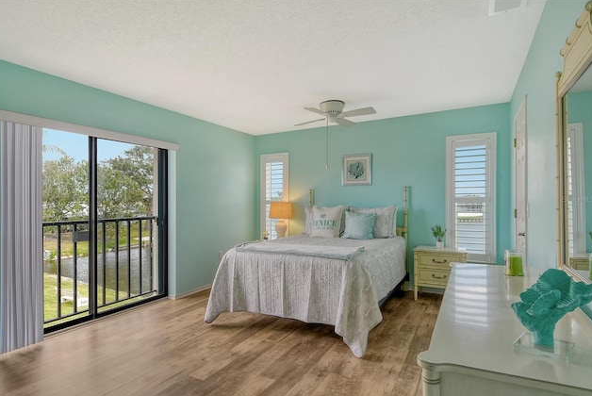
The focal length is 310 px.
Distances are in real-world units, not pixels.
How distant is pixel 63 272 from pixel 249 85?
2699 mm

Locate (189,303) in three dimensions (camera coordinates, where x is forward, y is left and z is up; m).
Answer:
(3.89, 1.33, -1.31)

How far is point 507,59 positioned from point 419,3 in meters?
1.30

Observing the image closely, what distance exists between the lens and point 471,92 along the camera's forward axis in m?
3.50

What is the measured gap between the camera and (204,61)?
2661mm

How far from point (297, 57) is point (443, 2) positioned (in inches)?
44.2

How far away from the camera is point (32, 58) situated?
2.56 meters

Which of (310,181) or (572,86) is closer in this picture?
(572,86)

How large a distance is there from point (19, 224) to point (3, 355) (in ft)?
3.44

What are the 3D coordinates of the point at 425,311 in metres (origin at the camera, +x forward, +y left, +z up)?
(3.52, -1.45, -1.27)

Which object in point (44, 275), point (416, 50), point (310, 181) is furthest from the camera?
point (310, 181)

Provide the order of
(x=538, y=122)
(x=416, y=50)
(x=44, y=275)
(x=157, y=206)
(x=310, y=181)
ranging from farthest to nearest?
(x=310, y=181), (x=157, y=206), (x=44, y=275), (x=416, y=50), (x=538, y=122)

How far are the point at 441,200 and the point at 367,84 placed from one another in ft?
6.45

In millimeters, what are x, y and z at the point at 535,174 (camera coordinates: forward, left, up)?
(2195, -1667, 160)

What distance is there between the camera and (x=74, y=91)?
3060 mm

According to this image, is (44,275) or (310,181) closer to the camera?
(44,275)

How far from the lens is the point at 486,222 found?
393 centimetres

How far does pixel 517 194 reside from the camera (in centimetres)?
323

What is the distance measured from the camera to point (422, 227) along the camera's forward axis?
4.32 metres

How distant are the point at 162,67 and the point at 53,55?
81cm

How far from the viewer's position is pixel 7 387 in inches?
81.9

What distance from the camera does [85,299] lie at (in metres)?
3.30

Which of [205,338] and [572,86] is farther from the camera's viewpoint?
[205,338]
